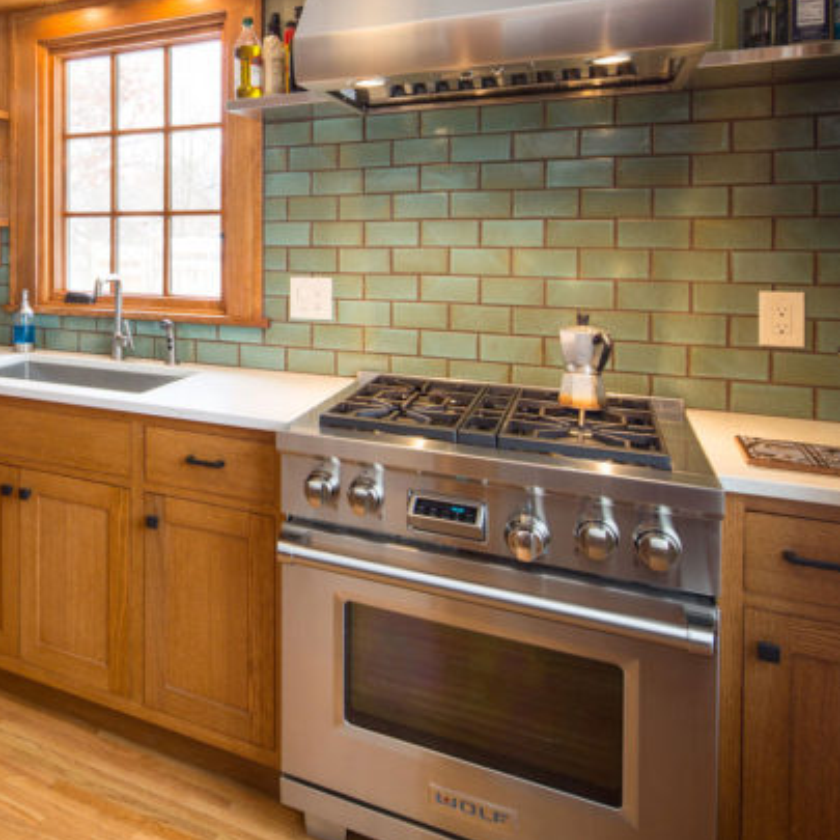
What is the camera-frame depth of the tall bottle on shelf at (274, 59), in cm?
197.0
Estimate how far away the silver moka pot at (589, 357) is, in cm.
163.8
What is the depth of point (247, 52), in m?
2.00
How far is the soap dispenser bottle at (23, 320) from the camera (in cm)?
261.3
